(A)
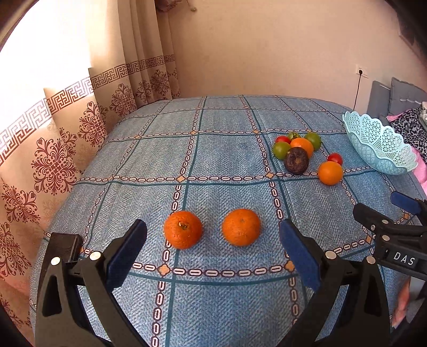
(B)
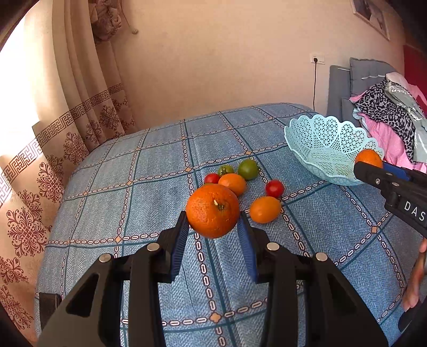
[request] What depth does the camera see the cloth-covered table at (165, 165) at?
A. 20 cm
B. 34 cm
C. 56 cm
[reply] B.
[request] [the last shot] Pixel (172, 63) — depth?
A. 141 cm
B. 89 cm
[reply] B.
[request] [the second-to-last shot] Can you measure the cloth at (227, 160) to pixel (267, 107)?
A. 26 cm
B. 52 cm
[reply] A.
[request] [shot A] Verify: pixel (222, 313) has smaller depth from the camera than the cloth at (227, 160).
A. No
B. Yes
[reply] B.
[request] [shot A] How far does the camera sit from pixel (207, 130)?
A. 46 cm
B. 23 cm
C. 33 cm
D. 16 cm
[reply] C.
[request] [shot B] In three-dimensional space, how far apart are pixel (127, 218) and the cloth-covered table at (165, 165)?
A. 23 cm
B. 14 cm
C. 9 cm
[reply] B.
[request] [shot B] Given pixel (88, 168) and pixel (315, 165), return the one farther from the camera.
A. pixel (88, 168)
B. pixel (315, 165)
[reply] A.
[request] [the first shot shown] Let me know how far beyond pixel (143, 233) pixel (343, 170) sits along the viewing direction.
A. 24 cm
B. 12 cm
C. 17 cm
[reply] B.
